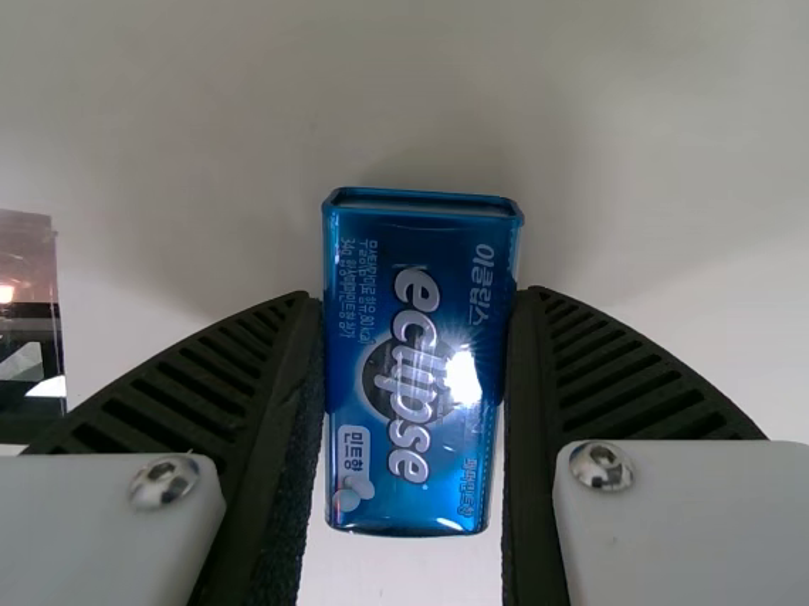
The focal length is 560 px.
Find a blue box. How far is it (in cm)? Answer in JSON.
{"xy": [420, 264], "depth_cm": 10.9}
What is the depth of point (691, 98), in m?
0.121
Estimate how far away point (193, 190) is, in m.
0.114
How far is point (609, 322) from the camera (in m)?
0.107
